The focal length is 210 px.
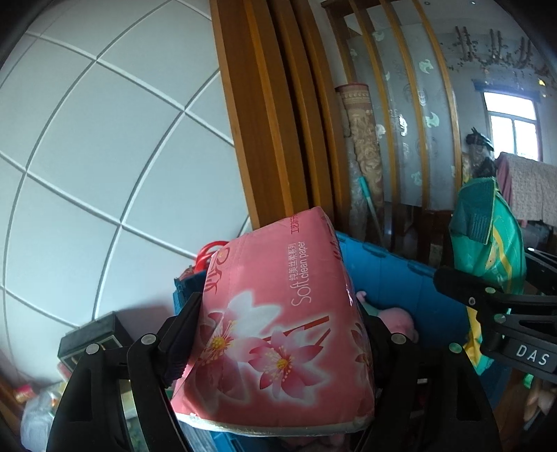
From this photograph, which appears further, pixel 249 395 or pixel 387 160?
pixel 387 160

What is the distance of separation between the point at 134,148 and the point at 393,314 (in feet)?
2.663

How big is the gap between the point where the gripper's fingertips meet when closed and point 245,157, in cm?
60.5

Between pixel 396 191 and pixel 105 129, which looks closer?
pixel 105 129

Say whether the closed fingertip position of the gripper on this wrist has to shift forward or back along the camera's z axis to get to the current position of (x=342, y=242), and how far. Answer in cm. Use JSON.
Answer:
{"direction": "forward", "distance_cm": 36.7}

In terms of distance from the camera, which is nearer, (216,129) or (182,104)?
(182,104)

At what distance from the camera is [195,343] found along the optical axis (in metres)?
0.083

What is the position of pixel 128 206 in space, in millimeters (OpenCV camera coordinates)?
(-460, -97, 555)

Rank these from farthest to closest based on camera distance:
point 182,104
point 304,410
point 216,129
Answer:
point 216,129 > point 182,104 > point 304,410

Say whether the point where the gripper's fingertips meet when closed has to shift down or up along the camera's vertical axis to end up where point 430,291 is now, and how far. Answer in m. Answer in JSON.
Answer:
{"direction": "down", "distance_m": 0.064}

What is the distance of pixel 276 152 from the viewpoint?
2.320ft

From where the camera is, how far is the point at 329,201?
0.882 meters

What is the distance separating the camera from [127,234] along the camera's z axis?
57.0 centimetres

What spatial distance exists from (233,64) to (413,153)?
3.623ft

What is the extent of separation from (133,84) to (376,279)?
90.1cm

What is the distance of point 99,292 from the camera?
0.526 m

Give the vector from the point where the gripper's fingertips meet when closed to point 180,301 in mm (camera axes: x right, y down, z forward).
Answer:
(-181, 88, 241)

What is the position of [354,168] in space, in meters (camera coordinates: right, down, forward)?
(0.398, -0.346, 0.985)

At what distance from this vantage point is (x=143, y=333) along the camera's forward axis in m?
0.639

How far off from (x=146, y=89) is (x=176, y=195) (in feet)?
1.302

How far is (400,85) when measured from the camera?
87.4 centimetres

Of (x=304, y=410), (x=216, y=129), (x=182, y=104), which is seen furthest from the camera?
(x=216, y=129)

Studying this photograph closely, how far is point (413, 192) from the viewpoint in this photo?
44.93 inches

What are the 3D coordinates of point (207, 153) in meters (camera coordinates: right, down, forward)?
(-0.234, -0.292, 0.677)

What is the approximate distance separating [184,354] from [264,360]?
0.035 metres

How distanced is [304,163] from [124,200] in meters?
0.657

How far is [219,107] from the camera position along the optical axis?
2.149 feet
